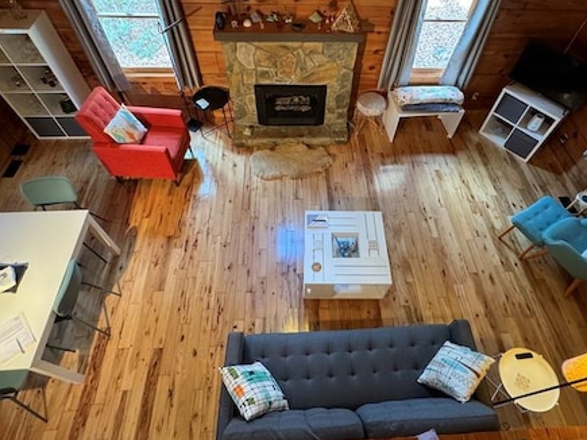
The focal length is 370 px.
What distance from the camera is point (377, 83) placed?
4.28m

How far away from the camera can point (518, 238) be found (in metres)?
3.52

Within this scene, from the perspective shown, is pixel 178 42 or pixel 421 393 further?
pixel 178 42

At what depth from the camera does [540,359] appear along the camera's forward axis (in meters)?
2.41

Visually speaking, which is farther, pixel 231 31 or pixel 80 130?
pixel 80 130

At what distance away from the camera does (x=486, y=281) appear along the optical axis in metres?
3.28

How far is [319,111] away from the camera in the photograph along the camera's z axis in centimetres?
415

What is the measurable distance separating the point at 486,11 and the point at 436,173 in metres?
1.66

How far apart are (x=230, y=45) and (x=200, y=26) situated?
0.38 m

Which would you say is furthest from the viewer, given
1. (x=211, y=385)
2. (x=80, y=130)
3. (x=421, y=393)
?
(x=80, y=130)

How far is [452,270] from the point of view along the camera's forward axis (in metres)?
3.36

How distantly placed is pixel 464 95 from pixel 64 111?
4.60m

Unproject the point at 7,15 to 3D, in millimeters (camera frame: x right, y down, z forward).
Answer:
(-2553, -1847, 3453)

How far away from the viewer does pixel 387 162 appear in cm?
415

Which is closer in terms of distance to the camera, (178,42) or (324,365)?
(324,365)

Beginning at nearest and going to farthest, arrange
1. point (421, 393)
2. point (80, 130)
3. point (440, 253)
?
point (421, 393), point (440, 253), point (80, 130)

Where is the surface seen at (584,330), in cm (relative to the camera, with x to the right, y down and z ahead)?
(247, 92, 298)

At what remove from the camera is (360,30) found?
11.7ft

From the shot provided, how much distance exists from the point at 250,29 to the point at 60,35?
6.17 ft

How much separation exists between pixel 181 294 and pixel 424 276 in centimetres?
216

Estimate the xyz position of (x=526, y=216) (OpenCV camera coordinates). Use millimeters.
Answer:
(2096, -34, 3159)

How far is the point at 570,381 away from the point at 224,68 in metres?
3.96

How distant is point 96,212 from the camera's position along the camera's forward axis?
3788 millimetres
